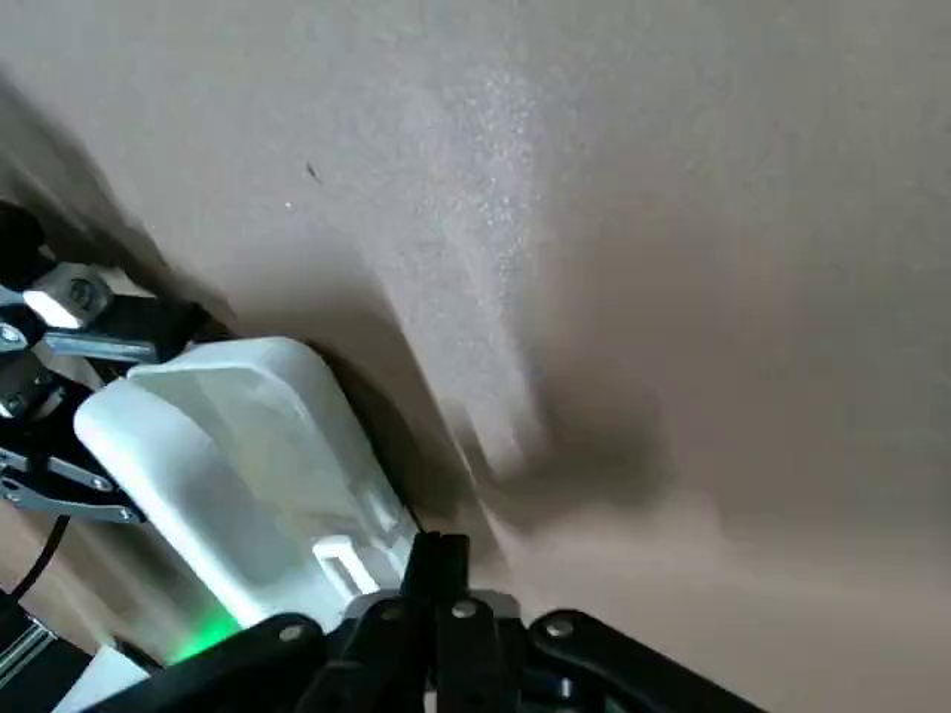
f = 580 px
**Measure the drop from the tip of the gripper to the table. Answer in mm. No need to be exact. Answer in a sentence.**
I'd estimate 16 mm.

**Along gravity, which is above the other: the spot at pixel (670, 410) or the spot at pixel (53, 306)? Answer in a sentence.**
The spot at pixel (53, 306) is higher.

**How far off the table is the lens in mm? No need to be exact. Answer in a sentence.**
The camera is at 88 mm.

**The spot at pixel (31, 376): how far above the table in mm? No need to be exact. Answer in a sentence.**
Its height is 25 mm.

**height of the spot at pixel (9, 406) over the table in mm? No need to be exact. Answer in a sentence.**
Its height is 36 mm.

